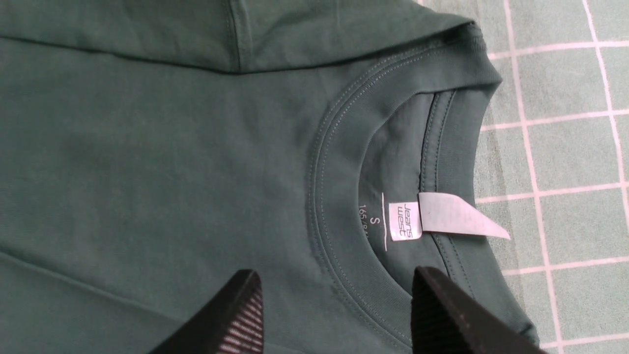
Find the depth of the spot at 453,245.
23.6cm
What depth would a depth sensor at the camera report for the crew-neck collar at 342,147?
23.9cm
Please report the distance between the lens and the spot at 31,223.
22.4cm
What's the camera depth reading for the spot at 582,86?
25.9cm
